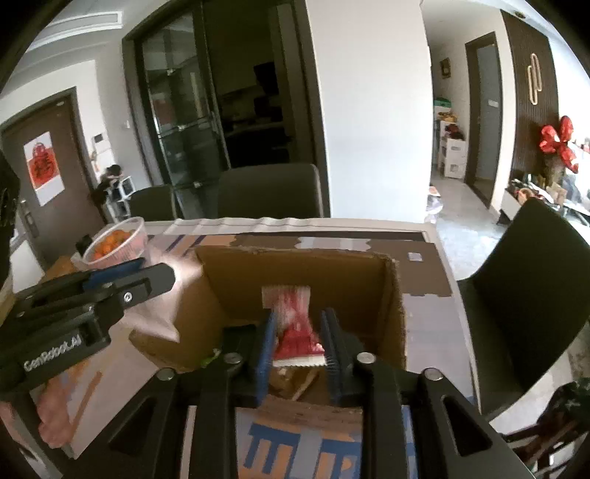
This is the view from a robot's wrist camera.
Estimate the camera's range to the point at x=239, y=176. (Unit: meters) 0.714
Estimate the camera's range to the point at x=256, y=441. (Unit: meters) 0.195
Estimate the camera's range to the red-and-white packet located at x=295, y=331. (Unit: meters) 0.110
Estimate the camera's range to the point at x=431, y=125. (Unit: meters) 0.887
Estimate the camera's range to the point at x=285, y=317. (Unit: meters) 0.113
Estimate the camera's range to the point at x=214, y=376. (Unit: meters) 0.063
